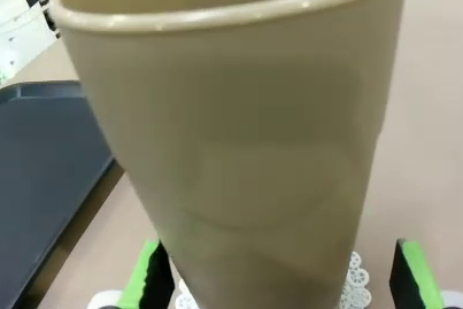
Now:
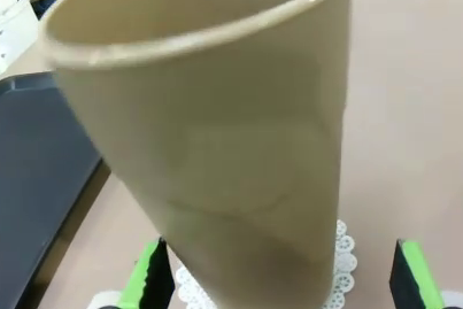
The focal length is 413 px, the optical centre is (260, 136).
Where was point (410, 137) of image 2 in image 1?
[430, 165]
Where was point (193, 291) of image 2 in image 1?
out of view
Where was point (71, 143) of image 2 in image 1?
[74, 155]
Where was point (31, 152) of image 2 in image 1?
[33, 162]
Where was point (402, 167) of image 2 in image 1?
[421, 196]
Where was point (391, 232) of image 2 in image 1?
hidden
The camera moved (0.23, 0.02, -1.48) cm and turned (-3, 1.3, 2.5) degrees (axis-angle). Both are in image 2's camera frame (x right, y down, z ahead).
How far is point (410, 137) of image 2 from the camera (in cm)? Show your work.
Match in image 1: (430, 165)
Lens distortion: too large to triangulate
Depth by eye ~ 26.8 cm
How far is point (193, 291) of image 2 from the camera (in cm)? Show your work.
Match in image 1: out of view, so can't triangulate
Depth by eye ~ 21.0 cm
